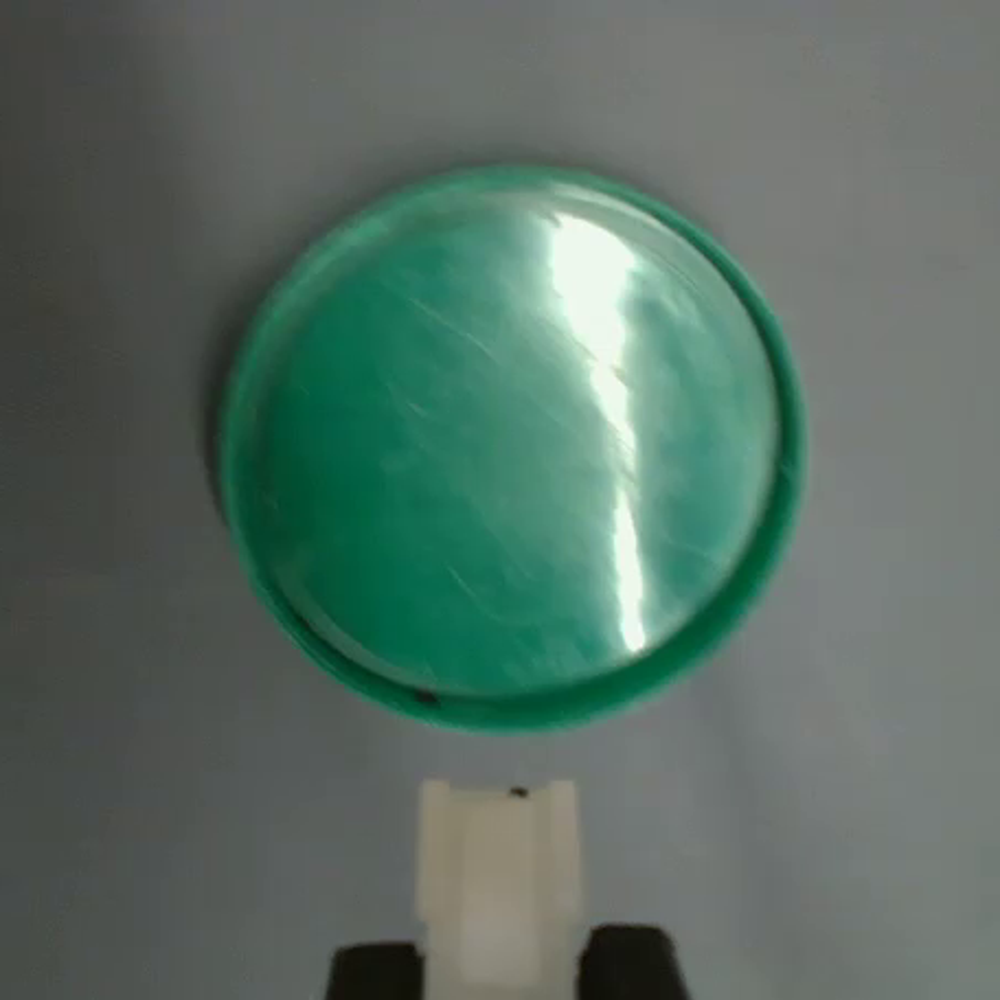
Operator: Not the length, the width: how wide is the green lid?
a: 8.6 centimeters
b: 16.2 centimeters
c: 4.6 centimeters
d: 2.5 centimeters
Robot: a: 8.6 centimeters
